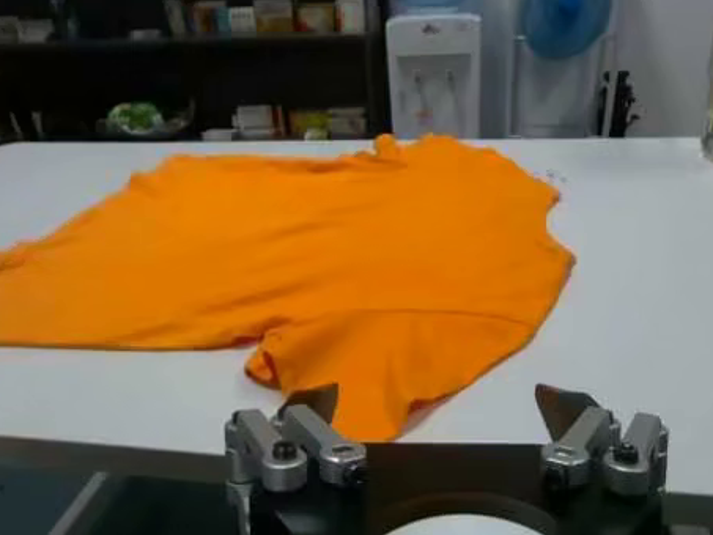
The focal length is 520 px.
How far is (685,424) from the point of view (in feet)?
0.90

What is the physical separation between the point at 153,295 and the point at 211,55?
1.97 m

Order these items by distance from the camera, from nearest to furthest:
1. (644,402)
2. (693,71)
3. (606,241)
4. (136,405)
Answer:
1. (644,402)
2. (136,405)
3. (606,241)
4. (693,71)

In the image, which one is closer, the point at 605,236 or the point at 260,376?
the point at 260,376

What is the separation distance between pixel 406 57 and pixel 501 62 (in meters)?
0.50

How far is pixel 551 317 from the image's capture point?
1.228 ft

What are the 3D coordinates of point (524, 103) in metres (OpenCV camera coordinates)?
(0.673, -0.656, 1.997)

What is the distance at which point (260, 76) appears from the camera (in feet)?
7.10

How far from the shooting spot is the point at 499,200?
0.56m

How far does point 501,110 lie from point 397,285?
1803 mm

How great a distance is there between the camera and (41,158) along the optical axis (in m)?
0.88

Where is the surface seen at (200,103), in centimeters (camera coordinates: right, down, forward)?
(-65.4, -69.8, 227.5)

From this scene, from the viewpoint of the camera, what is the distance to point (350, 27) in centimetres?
179.3

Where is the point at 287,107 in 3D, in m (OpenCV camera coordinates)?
(-0.280, -0.660, 2.181)

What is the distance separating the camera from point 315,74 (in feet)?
6.92

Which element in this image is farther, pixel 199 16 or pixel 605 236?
pixel 199 16

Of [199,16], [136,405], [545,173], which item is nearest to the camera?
[136,405]

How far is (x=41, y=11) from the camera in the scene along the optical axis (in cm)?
225.6

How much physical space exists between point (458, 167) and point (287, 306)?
0.34 m

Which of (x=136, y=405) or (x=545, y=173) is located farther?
(x=545, y=173)

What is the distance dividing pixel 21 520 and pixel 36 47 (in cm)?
174.1

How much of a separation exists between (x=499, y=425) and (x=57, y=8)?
91.64 inches

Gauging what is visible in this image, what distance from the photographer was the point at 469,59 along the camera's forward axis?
1.62 meters
